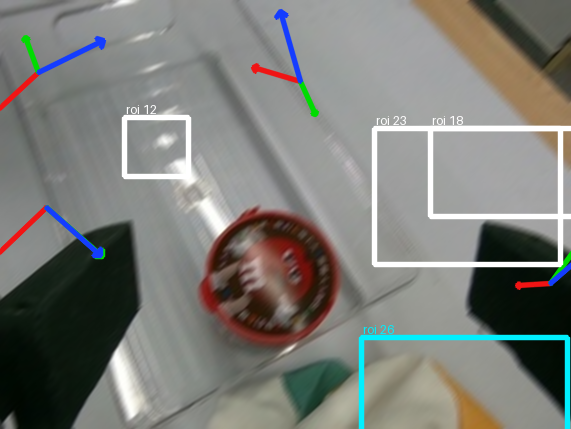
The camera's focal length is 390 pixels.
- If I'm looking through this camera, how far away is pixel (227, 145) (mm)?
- About 303mm.
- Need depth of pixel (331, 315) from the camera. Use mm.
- About 258mm.
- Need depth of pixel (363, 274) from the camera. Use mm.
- About 274mm.
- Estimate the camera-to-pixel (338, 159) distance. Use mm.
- About 313mm.
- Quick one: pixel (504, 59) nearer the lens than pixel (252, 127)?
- No.
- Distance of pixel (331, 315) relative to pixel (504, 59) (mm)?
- About 351mm.
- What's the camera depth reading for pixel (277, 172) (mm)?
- About 298mm.
